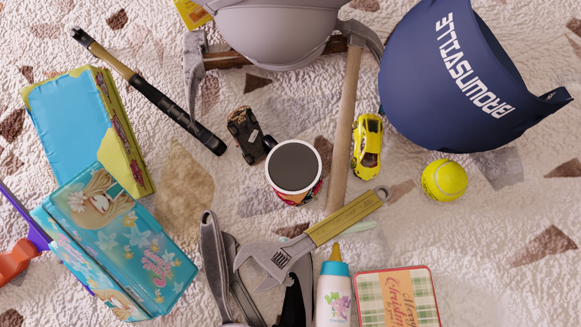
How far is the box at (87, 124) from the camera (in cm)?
65.8
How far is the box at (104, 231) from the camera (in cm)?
61.6
